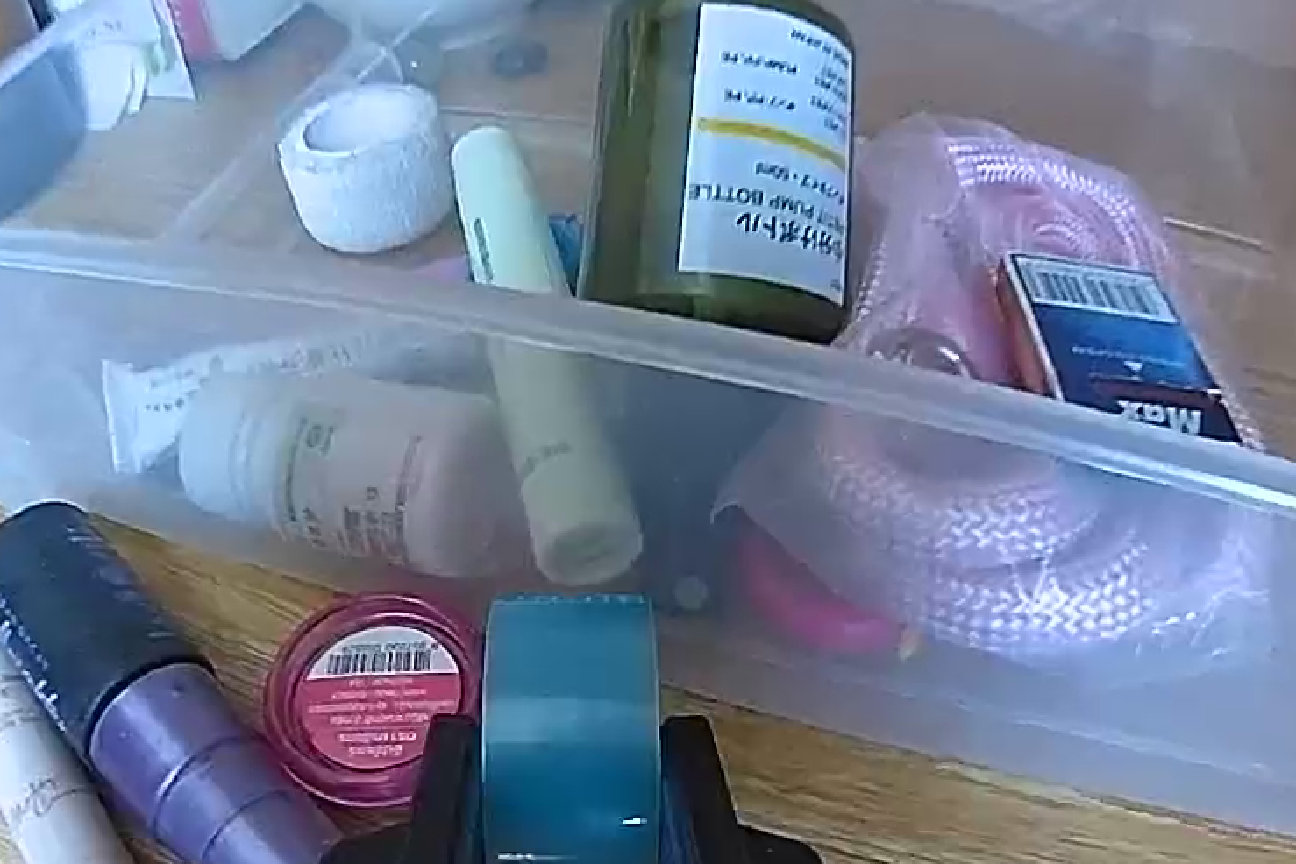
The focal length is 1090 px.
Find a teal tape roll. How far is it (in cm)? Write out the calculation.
Pixel: (570, 754)
Edges: (483, 757), (660, 757)
Span in pixels = 660 - 483 = 177 px
Real span ≈ 1.8 cm
Depth = focal length · real span / span in pixels = 1090 · 1.8 / 177 = 11.1 cm
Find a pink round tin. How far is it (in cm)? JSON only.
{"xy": [372, 689], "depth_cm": 15.9}
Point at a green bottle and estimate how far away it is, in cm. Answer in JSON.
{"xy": [726, 156], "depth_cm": 14.6}
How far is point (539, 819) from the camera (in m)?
0.109
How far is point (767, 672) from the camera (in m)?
0.150
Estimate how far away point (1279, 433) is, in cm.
18.0
